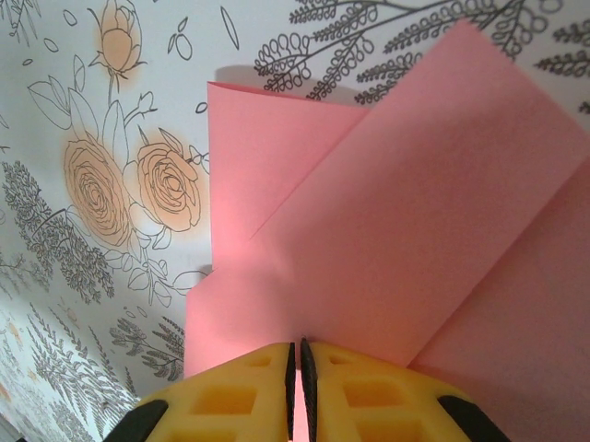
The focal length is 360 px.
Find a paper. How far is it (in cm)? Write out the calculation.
Pixel: (385, 221)
Opposite edges: (212, 205), (559, 187)
Apparent span = sqrt((559 - 212)^2 + (205 - 187)^2) = 347 px
True span ≈ 7.1 cm
Distance = focal length * true span / apparent span = 360 * 7.1 / 347 = 7.4 cm
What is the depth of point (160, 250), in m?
0.12
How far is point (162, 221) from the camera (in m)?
0.11
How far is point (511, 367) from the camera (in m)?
0.07
